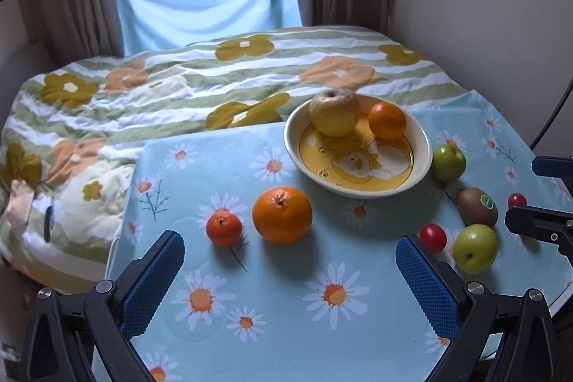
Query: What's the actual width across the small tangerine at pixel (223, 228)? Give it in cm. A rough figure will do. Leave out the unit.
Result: 4
